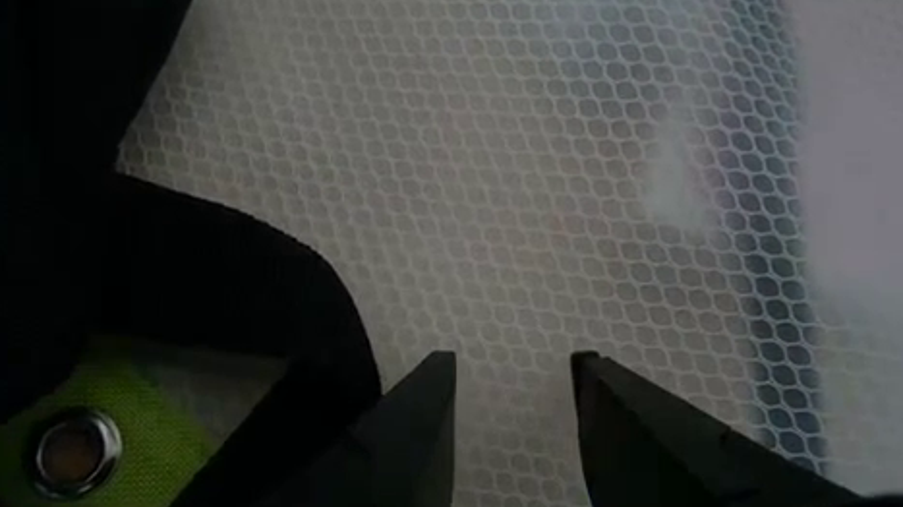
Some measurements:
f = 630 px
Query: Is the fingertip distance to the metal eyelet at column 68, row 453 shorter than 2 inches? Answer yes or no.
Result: no
